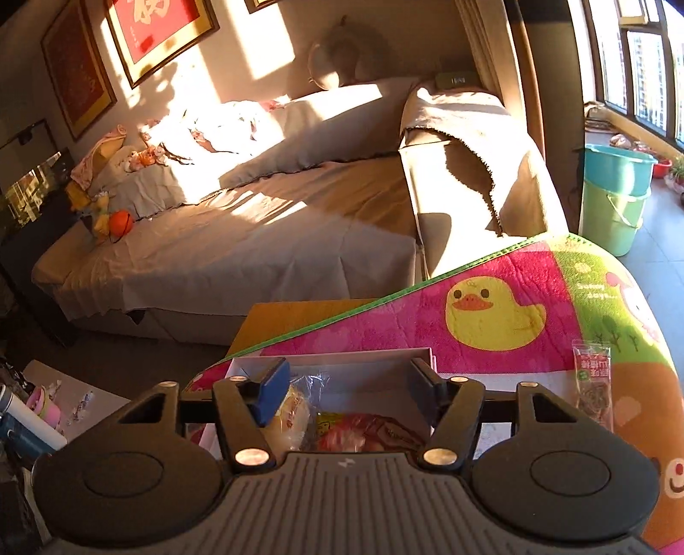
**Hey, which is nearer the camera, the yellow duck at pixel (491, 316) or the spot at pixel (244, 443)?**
The spot at pixel (244, 443), by the look of it.

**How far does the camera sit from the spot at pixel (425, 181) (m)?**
Approximately 0.556 m.

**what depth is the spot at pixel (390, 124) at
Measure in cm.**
It's 101.7 cm away.

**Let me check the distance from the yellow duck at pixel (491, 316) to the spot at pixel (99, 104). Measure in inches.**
Best guess: 95.1 in.

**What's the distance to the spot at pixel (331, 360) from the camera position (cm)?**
The spot at pixel (331, 360) sits about 28.4 cm away.

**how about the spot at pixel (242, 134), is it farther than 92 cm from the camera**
yes

